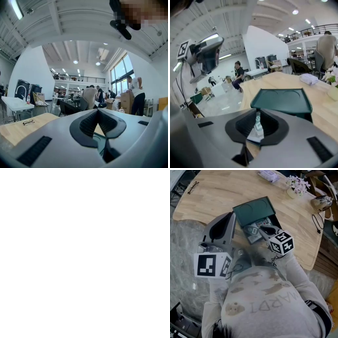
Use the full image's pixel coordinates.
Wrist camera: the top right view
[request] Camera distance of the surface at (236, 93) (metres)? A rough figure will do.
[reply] It's about 2.25 metres away.
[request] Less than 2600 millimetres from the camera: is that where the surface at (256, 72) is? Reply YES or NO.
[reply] YES.
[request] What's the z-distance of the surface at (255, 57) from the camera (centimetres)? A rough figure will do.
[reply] I'd say 256 centimetres.
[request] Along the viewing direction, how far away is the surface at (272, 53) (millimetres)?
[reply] Close to 2875 millimetres.
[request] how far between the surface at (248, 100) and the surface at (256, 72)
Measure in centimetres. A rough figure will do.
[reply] That's roughly 88 centimetres.
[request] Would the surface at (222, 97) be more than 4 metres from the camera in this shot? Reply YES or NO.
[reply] NO.
